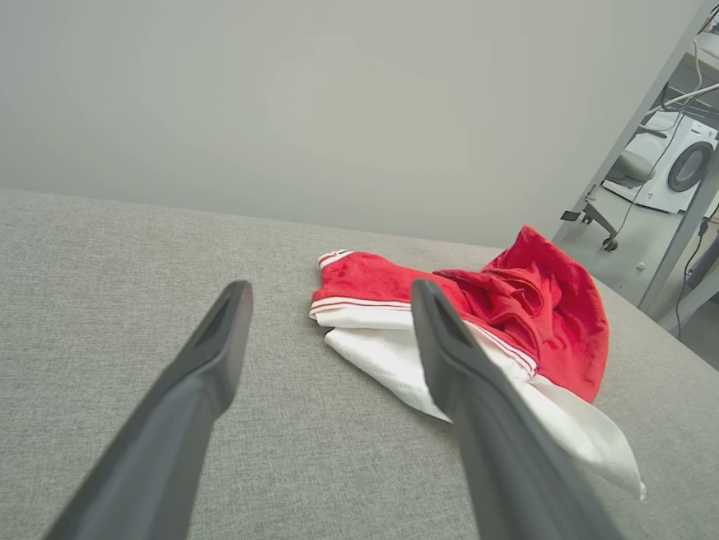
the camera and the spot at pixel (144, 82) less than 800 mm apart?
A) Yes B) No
A

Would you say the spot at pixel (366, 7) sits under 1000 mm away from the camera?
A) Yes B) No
A

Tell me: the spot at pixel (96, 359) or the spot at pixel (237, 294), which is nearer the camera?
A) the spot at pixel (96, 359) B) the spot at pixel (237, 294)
B

